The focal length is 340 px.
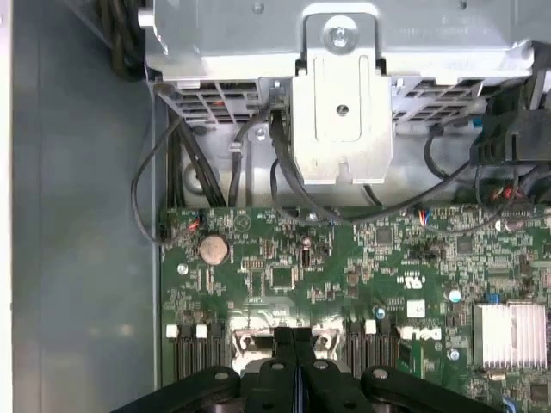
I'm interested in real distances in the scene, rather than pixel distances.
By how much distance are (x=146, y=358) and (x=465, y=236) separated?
0.780ft

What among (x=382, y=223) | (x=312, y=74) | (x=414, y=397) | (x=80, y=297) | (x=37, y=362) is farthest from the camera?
(x=382, y=223)

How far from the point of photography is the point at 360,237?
0.25m

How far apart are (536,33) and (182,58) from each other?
0.541ft

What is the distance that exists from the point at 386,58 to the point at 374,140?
4.2 cm

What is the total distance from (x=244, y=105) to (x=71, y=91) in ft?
0.32

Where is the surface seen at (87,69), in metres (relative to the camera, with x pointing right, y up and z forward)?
(-0.086, 0.065, 0.157)

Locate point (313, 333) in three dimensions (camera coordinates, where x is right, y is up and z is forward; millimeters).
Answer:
(29, -88, 244)

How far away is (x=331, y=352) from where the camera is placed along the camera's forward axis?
0.24 metres

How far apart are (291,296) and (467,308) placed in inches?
5.01

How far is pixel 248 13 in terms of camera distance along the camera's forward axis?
0.547 feet

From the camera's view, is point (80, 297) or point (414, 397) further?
point (80, 297)

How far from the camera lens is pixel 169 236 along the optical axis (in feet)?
0.81

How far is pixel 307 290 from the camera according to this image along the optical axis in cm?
24.6

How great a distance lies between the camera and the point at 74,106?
14.4 centimetres

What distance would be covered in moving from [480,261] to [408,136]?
10.5 centimetres

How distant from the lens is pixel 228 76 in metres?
0.17

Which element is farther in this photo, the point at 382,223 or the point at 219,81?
the point at 382,223

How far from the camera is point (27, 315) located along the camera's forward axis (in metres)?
0.11

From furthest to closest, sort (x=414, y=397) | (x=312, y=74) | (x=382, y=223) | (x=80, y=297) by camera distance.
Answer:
(x=382, y=223) > (x=312, y=74) > (x=80, y=297) > (x=414, y=397)

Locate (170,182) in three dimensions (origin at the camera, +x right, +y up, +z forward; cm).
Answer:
(-7.9, 2.1, 26.1)

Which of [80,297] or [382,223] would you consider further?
[382,223]

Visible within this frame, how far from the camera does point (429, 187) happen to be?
0.26 metres
